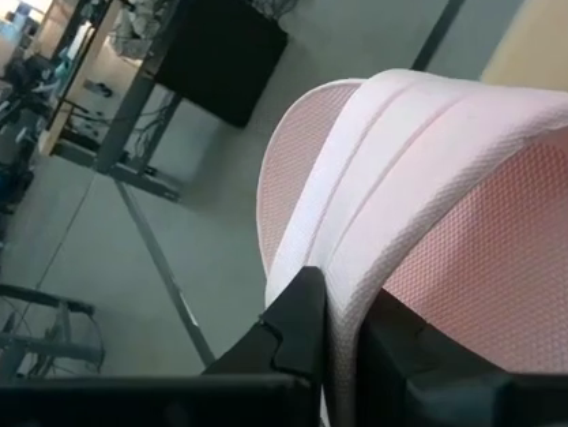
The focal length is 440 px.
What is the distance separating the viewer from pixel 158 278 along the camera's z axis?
2.612m

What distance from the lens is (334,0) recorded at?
7.321 feet

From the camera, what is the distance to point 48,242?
14.213 ft

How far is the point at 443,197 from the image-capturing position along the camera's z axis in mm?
82

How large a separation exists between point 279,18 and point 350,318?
2.762m

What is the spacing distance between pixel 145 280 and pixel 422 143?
2.813 meters

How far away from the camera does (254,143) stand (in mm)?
2315

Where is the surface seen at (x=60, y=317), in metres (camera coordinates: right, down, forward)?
(-1.555, 0.720, 3.073)

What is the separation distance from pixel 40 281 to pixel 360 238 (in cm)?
469.1

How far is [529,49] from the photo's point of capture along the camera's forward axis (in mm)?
166

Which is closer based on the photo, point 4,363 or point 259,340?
point 259,340

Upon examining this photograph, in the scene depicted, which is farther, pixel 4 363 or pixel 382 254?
pixel 4 363

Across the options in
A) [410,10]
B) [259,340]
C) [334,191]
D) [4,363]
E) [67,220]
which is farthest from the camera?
[67,220]

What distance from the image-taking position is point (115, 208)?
11.693 ft

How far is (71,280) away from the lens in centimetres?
377.1

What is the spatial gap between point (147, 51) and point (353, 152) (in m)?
2.491

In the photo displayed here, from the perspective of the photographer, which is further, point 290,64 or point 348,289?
point 290,64

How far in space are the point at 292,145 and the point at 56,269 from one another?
14.991 feet

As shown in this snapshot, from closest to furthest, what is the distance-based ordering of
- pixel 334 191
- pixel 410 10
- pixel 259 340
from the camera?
pixel 259 340 < pixel 334 191 < pixel 410 10

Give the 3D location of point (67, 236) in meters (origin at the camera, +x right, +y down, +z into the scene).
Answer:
(-2.072, 0.221, 4.222)

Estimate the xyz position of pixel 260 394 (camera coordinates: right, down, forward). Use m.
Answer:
(-0.002, 0.014, 0.035)

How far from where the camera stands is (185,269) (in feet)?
7.899

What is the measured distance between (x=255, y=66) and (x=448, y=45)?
1074 millimetres
